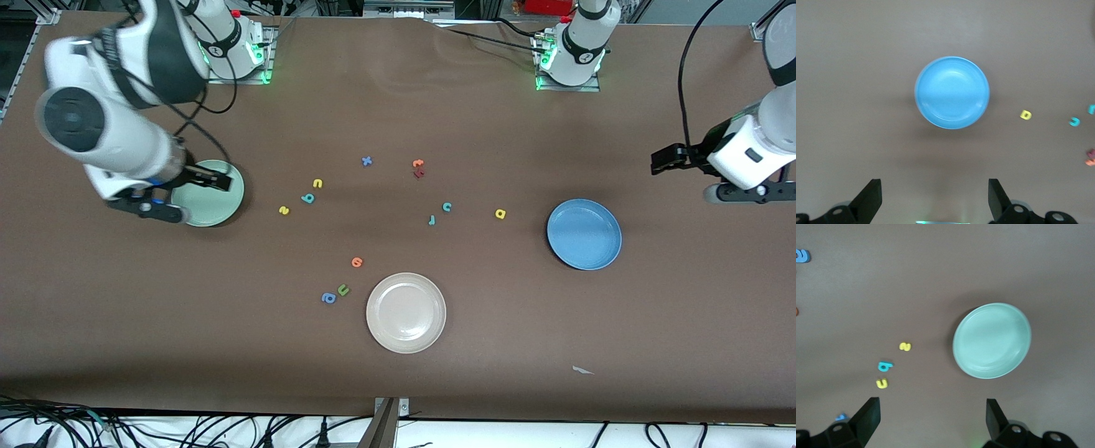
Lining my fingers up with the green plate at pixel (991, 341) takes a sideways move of 13 cm right.
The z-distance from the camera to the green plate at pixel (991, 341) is 46 cm.
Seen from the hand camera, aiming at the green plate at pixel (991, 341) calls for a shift up.
